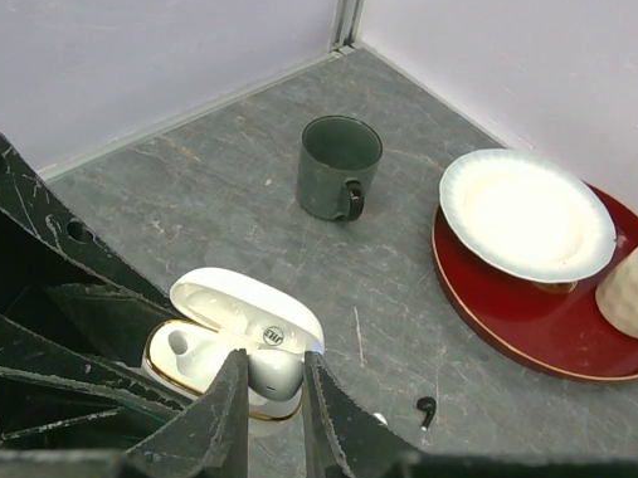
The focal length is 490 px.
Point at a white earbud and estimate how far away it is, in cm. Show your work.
Pixel: (274, 369)
Opposite edges: (275, 350), (275, 400)
Size in the image = 400 − 350 = 50 px
Real size ≈ 1.6 cm
Depth = focal length × real size ÷ size in the image = 490 × 1.6 ÷ 50 = 15.7 cm
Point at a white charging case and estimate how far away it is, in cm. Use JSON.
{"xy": [238, 312], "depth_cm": 16.3}
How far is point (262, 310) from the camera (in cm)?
16.0
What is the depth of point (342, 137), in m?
0.567
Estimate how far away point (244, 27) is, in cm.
70.8
